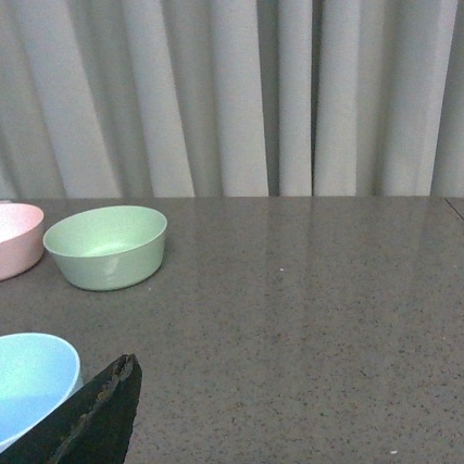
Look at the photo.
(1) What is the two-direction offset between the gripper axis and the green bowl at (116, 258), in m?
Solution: It's 0.143 m left and 0.116 m down.
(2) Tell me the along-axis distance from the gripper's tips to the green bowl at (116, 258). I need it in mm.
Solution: 259 mm.
